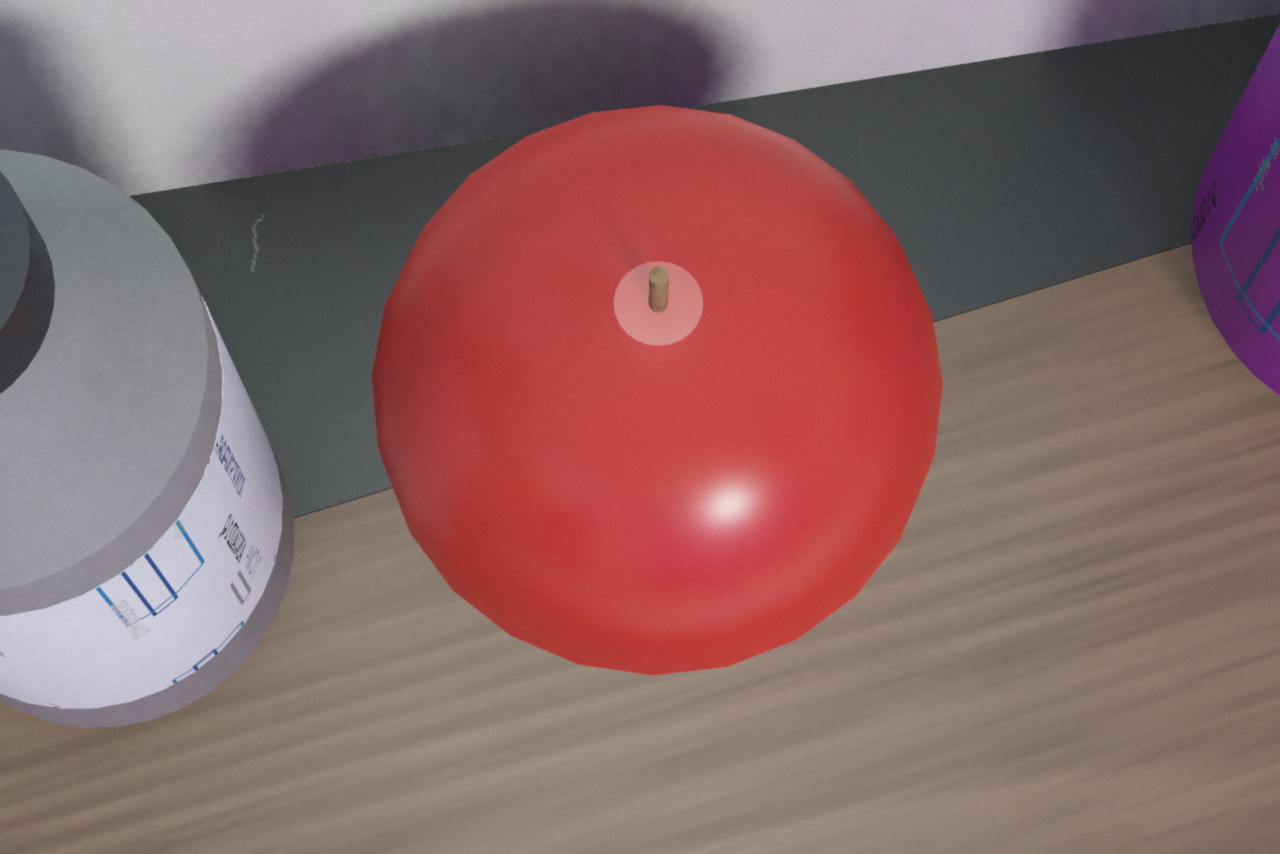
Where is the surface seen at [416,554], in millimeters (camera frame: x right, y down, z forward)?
(-34, 19, 409)

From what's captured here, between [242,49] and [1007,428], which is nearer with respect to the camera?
[242,49]

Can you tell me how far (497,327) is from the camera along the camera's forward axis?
0.346m

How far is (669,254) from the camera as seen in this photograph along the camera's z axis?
1.131 feet

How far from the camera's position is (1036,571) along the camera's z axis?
0.408 metres

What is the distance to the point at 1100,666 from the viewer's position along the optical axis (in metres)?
0.404

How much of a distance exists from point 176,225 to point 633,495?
11.7 cm

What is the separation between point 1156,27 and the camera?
16.99 inches

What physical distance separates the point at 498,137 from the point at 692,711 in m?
0.097

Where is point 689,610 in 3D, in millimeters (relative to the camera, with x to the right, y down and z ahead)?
(6, 24, 351)

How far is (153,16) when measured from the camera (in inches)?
14.53

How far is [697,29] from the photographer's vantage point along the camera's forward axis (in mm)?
403

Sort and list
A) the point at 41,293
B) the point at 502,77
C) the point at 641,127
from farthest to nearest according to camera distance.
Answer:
the point at 502,77, the point at 641,127, the point at 41,293

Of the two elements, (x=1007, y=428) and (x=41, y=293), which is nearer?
(x=41, y=293)

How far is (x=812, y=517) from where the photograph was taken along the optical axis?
34.8cm

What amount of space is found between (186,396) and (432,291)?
0.044 m

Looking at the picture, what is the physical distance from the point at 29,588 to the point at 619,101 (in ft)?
0.466

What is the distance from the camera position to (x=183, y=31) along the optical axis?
1.230 feet

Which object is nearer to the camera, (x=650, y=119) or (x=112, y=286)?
(x=112, y=286)

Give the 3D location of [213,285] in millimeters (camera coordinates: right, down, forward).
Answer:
(-67, -22, 421)

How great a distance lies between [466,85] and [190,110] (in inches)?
1.64

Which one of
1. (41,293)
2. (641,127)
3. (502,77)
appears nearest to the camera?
(41,293)

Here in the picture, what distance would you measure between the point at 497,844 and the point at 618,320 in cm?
9.4
